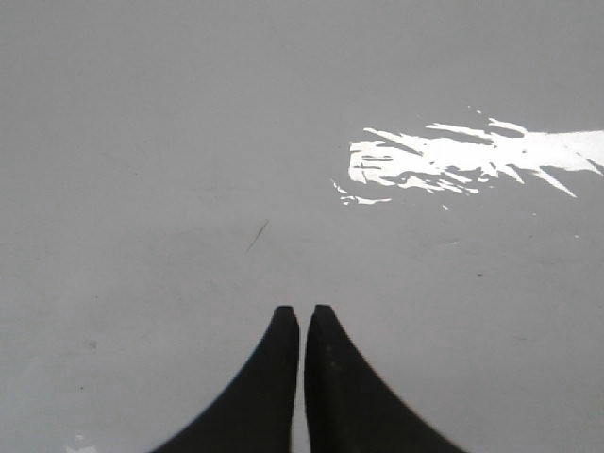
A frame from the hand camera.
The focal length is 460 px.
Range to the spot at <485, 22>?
around 245 millimetres
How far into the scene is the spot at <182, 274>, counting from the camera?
around 220 millimetres
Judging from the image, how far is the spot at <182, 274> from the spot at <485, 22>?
around 200 millimetres
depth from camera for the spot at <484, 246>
around 213 millimetres
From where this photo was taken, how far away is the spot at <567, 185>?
around 218 millimetres
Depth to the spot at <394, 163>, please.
around 227 millimetres
